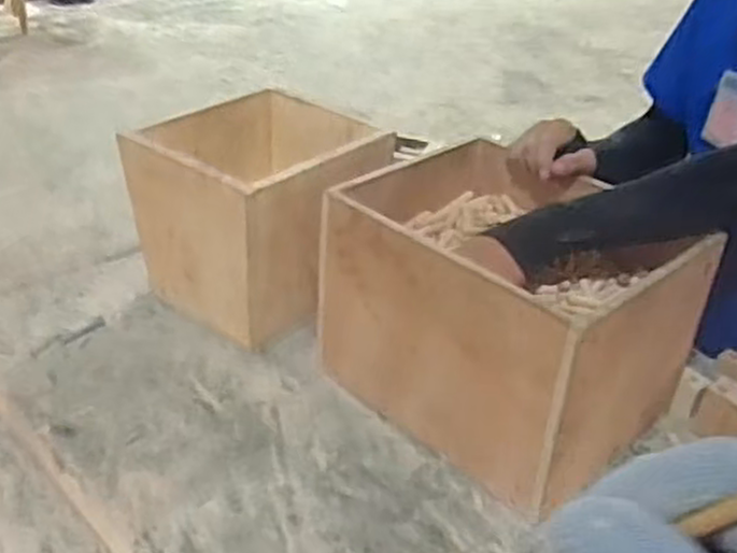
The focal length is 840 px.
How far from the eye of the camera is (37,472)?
842 millimetres

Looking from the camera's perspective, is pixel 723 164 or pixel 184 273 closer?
pixel 723 164

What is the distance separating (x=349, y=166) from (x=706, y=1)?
0.517m

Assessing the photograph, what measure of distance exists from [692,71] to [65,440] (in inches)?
34.82

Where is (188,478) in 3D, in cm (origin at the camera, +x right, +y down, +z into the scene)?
(-18.3, 20.6, 85.4)

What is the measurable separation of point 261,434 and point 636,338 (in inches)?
15.85

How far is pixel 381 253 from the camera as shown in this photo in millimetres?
860

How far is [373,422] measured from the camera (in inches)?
37.57

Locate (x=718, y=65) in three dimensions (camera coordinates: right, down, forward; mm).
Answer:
(428, -259, 1043)

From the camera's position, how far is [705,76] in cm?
106.4

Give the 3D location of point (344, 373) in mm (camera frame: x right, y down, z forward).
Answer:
(-28, 113, 977)

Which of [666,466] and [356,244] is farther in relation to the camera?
[356,244]

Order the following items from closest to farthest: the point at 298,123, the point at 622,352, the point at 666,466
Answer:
1. the point at 666,466
2. the point at 622,352
3. the point at 298,123

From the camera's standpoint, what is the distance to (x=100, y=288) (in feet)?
3.769

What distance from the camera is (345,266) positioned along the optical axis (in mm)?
919

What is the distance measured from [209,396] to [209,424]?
0.151ft

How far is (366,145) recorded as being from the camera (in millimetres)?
1017

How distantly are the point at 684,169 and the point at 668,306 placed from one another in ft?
0.456

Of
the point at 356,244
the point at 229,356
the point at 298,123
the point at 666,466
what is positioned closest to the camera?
the point at 666,466

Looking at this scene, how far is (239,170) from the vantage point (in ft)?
3.866

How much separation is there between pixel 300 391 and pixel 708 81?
630mm

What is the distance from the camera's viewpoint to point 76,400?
37.08 inches

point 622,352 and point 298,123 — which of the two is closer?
point 622,352
